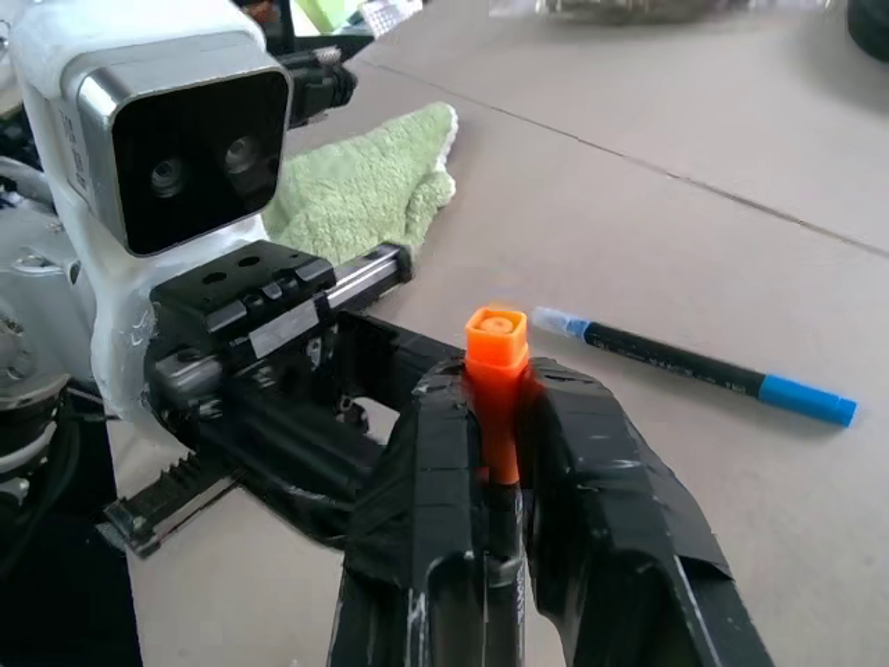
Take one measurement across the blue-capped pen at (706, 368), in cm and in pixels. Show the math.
Actual size ≈ 14.1 cm
Edge pixels: (532, 315), (853, 414)
Size in the image = √((853 − 532)² + (414 − 315)²) = 336 px
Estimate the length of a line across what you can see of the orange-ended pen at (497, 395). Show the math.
Actual size ≈ 3.1 cm
Edge pixels: (497, 310), (497, 482)
Size in the image = 482 − 310 = 172 px
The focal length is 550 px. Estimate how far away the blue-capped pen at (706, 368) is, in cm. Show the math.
Distance = focal length × actual size / size in the image = 550 × 14.1 / 336 = 23.1 cm
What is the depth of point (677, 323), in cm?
25.6
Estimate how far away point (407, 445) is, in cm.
7.0
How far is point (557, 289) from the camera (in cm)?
29.7
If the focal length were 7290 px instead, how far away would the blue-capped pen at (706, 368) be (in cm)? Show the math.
Distance = focal length × actual size / size in the image = 7290 × 14.1 / 336 = 305.9 cm
